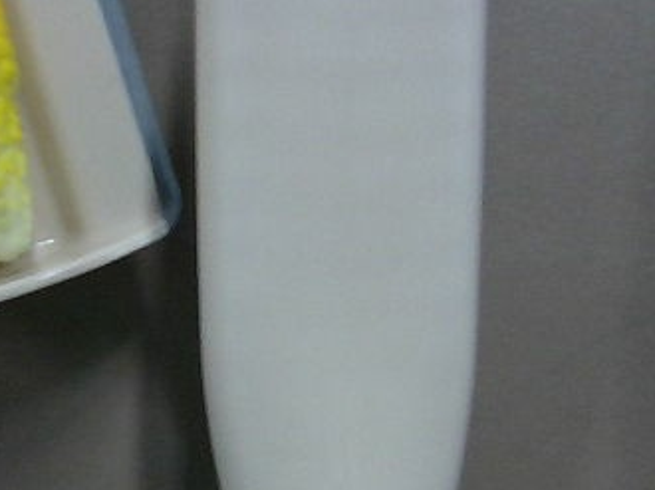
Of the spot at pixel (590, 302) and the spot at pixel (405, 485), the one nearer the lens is the spot at pixel (405, 485).
